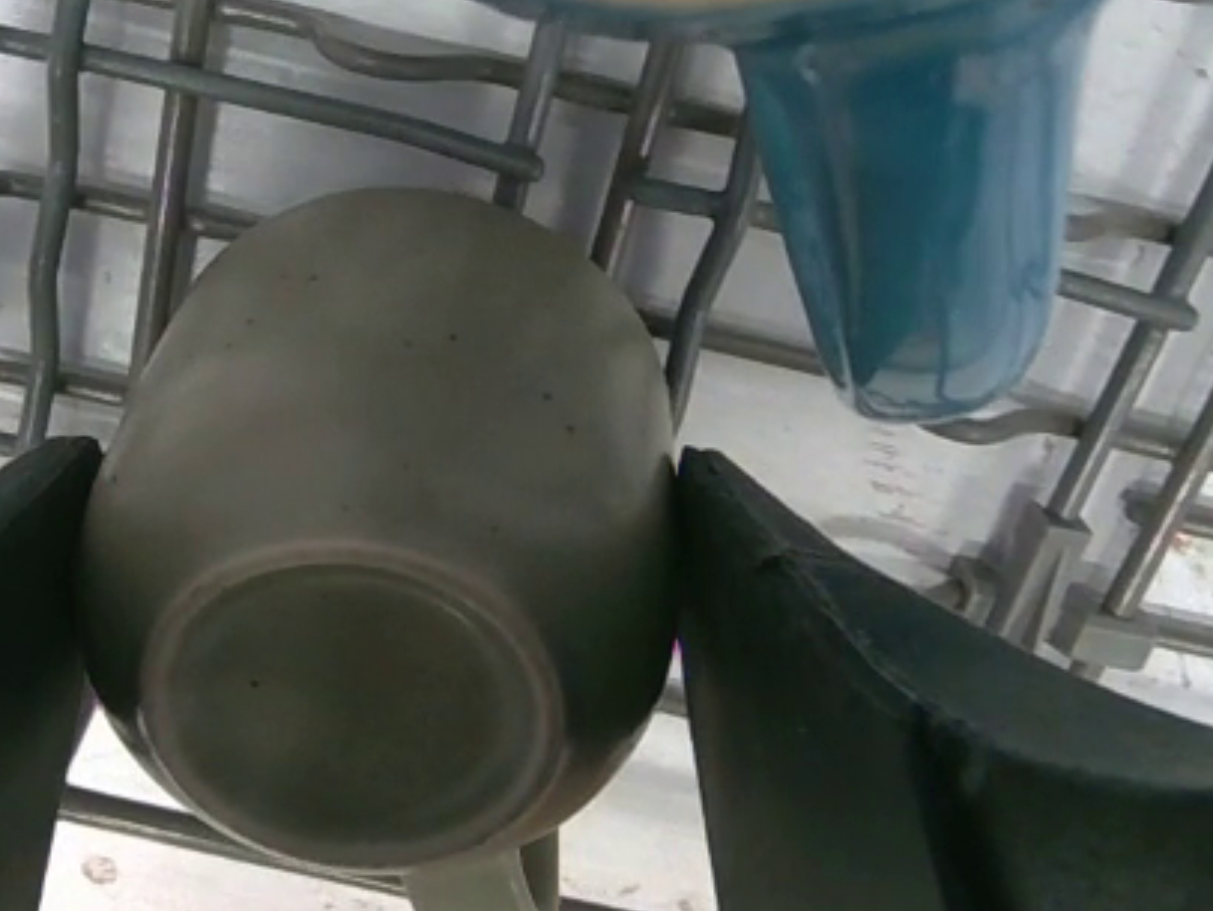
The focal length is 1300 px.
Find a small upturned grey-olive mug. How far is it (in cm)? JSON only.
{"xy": [368, 518], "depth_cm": 10.9}
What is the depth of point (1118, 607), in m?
0.185
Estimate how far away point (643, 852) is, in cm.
21.5
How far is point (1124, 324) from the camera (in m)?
0.168
